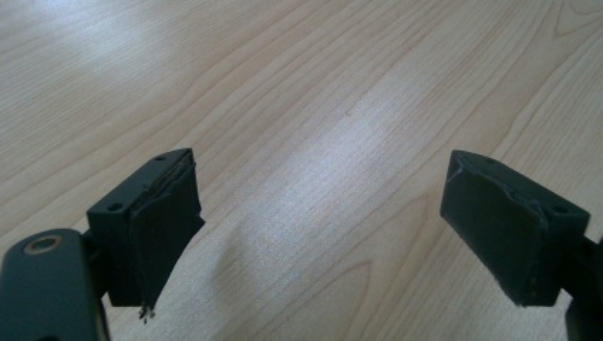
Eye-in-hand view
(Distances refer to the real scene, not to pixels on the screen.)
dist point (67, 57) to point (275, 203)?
about 15cm
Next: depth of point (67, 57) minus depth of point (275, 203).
about 4cm
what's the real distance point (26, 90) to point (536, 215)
about 23cm
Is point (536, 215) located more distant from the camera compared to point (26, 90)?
no
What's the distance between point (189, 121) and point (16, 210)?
about 8cm
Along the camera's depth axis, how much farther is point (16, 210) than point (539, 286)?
about 6cm
